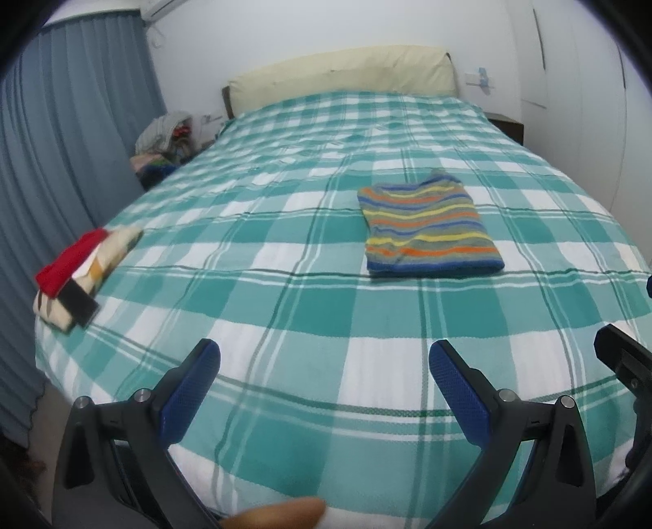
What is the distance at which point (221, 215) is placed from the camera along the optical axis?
1.759ft

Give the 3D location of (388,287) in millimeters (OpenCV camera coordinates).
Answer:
(79, 22, 292)

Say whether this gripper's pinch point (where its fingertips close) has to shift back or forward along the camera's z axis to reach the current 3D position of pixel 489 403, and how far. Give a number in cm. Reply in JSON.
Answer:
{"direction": "back", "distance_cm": 7.2}

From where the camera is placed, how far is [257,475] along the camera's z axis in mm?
151

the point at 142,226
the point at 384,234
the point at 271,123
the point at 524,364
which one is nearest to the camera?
the point at 524,364

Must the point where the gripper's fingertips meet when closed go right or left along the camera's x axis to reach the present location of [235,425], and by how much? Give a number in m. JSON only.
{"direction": "left", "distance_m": 0.080}

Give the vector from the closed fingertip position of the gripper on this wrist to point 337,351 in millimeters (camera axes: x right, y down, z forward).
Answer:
(15, 47, 109)

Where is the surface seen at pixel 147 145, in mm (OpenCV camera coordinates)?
(-1470, -1033, 1532)

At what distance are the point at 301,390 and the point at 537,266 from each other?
0.34 m

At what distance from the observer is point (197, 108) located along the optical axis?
173.4 centimetres

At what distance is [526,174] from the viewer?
43.3cm

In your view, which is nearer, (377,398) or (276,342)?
(377,398)

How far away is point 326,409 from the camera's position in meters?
0.19

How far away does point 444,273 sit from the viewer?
288mm

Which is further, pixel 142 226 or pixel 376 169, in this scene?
pixel 142 226

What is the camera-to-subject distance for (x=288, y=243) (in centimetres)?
39.7

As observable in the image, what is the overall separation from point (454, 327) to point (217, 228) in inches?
18.35

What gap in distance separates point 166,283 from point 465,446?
47.1 centimetres

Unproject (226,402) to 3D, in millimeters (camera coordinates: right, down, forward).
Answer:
(-94, 131, 208)

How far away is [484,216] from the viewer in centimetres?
35.7

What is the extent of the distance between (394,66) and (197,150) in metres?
1.83

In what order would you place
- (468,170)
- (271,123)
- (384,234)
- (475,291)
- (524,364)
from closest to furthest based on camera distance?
(524,364) → (475,291) → (384,234) → (468,170) → (271,123)

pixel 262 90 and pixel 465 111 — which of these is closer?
pixel 465 111

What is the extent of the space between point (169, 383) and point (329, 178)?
0.57 metres

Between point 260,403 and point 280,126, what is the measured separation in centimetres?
149.7

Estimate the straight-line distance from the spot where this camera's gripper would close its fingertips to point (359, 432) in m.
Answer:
0.11

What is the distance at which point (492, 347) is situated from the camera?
0.20 metres
